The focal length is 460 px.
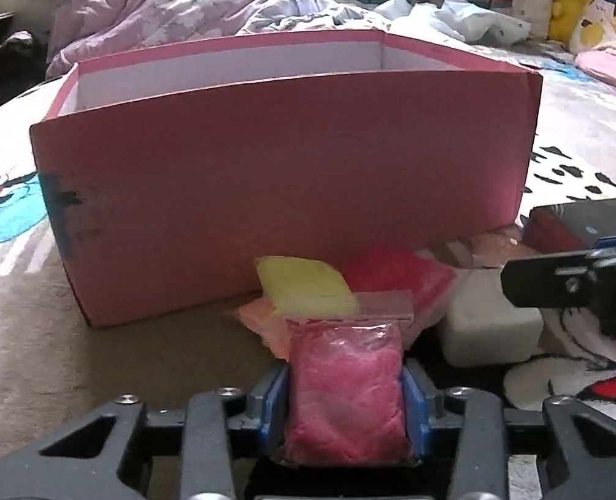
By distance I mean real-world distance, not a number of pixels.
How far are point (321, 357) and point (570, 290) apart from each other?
80mm

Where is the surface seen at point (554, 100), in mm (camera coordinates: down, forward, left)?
(-249, 645, -399)

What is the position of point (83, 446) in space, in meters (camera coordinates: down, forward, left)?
(0.039, 0.079, 0.046)

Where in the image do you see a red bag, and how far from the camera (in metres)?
(397, 275), 0.210 metres

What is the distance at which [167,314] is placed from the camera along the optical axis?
0.22 m

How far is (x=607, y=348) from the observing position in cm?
19.0

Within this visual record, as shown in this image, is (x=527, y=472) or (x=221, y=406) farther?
(x=527, y=472)

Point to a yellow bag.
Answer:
[305, 287]

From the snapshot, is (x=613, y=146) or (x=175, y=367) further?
(x=613, y=146)

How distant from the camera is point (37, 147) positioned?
15.9 cm

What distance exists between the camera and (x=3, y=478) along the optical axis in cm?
5.8

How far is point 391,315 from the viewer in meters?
0.15

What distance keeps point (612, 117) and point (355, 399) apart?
708mm

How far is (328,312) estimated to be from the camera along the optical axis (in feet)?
0.52

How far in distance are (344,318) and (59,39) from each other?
4.086 ft

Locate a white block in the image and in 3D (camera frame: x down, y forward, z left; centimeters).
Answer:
(489, 330), at (3.4, 18.0, -7.6)

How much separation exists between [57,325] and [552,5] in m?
1.88

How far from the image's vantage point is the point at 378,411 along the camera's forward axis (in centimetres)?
12.7

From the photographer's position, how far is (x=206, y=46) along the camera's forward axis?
1.118 feet

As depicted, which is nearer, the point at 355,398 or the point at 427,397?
the point at 427,397

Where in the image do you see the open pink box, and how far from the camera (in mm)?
[287,171], 205 mm
